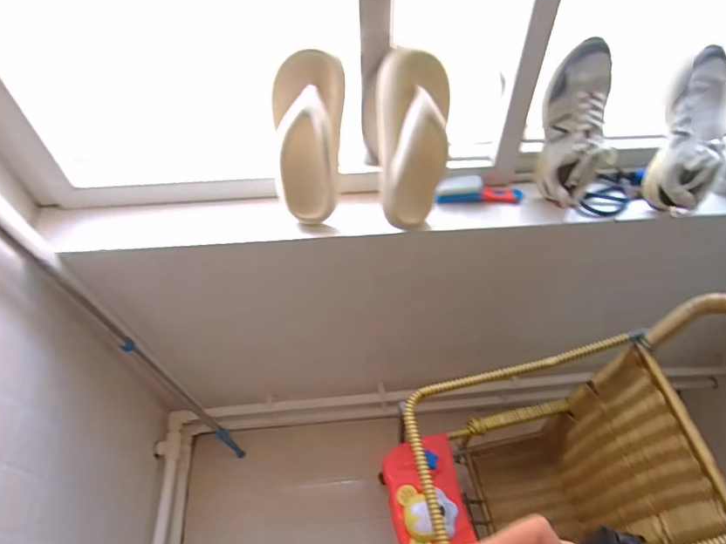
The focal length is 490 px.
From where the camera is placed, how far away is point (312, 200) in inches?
32.26

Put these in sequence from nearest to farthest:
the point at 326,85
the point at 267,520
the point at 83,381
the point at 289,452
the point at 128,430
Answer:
1. the point at 326,85
2. the point at 83,381
3. the point at 128,430
4. the point at 267,520
5. the point at 289,452

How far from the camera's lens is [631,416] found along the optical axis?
2.731 feet

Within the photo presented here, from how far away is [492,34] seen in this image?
0.770m

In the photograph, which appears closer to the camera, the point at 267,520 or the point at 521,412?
the point at 521,412

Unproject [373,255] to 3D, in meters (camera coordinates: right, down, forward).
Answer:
(0.030, -0.035, 1.219)

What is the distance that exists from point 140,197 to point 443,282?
2.175ft

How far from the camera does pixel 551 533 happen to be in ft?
0.816

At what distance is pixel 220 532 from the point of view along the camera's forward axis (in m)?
1.237

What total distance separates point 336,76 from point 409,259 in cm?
55.3

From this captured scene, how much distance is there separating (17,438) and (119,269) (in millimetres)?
394

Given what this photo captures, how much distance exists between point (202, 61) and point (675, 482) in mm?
1064

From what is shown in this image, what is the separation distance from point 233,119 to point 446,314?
0.628 meters

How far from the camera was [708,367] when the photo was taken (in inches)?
52.21

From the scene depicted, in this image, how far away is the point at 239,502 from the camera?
50.92 inches

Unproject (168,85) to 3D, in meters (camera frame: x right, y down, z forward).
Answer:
(-0.315, -0.299, 0.882)

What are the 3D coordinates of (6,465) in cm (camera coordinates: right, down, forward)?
(-50.7, 28.1, 71.3)

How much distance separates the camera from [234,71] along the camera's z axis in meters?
0.927

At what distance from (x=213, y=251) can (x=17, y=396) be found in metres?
0.497

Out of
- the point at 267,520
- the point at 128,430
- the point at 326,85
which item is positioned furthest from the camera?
the point at 267,520

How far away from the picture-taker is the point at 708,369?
133.0cm

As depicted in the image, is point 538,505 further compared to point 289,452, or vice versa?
point 289,452

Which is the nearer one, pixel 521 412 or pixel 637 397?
pixel 637 397
